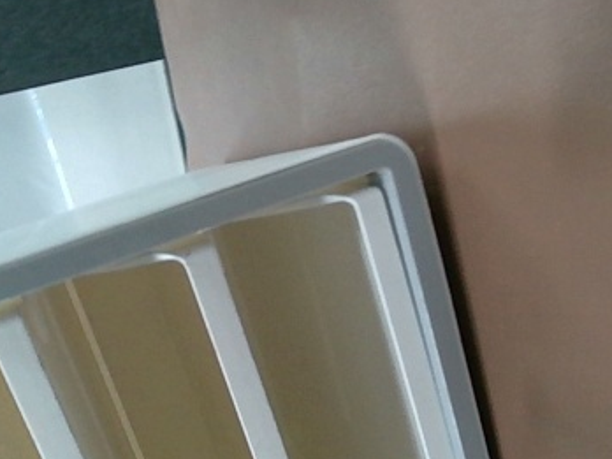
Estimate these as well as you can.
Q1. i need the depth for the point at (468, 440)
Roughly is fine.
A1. 275 millimetres.

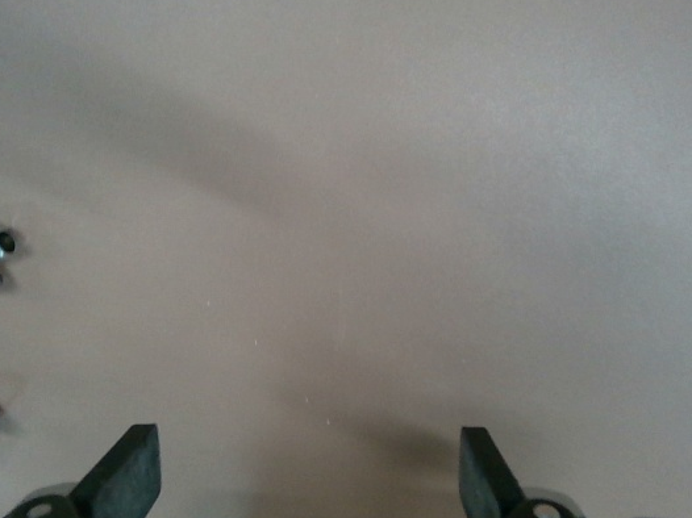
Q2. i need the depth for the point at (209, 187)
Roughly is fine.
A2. 310 millimetres.

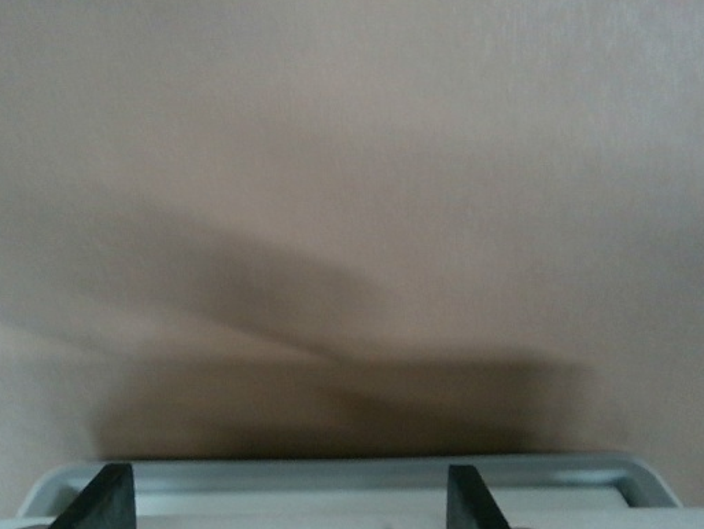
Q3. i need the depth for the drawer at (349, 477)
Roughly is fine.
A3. 241 millimetres.

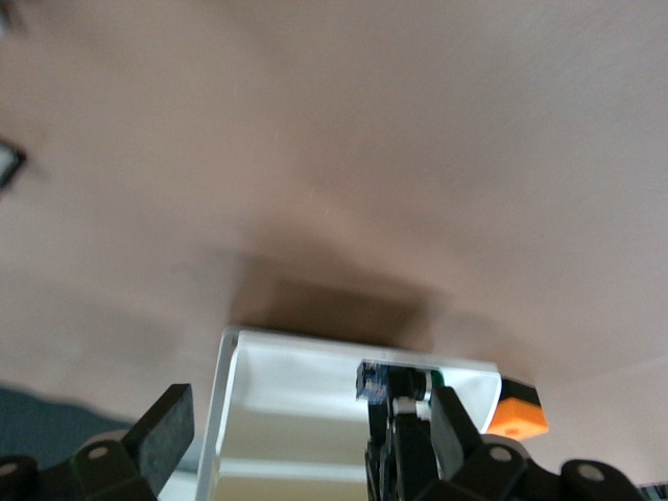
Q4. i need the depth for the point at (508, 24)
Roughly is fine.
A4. 239 millimetres.

